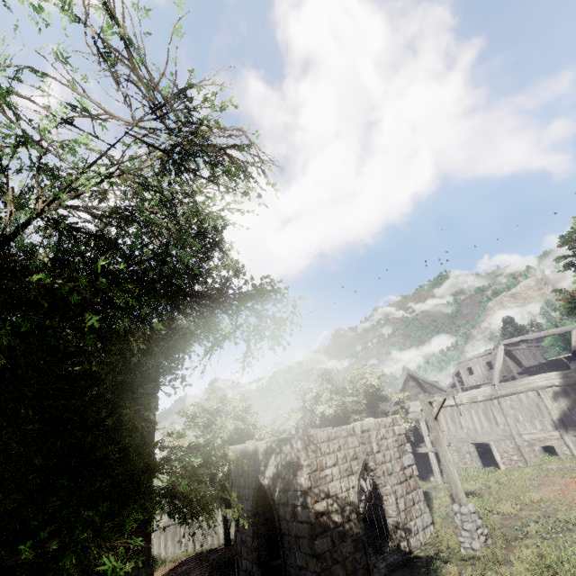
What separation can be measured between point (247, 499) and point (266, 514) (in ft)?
6.84

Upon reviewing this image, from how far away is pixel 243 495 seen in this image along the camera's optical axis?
12727 mm

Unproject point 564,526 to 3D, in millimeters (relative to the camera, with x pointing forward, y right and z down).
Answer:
(9352, 8986, 7730)

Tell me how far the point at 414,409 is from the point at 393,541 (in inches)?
583

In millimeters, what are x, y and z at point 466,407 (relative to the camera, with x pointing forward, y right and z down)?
(20922, 12978, 8663)

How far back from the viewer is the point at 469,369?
36812mm

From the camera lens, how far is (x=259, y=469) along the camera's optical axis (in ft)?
39.2

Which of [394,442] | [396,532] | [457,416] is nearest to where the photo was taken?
[396,532]

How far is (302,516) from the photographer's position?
31.0 feet

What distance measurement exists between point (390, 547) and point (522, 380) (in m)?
13.8

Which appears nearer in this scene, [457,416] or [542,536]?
[542,536]

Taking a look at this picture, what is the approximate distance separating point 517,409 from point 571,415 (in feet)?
8.43

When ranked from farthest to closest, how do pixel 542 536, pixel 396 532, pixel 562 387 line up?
1. pixel 562 387
2. pixel 396 532
3. pixel 542 536

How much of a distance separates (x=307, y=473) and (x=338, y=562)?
8.48ft

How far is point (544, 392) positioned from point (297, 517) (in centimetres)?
1713

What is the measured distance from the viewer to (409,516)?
37.1ft

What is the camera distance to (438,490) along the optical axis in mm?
16703

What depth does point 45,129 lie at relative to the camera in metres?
2.35

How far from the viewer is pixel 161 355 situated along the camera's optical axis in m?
4.87

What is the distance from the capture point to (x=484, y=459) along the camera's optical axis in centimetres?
2211

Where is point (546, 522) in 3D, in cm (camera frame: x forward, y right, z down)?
(986, 886, 803)

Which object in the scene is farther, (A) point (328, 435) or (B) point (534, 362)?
(B) point (534, 362)

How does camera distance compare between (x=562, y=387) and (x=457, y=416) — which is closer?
(x=562, y=387)
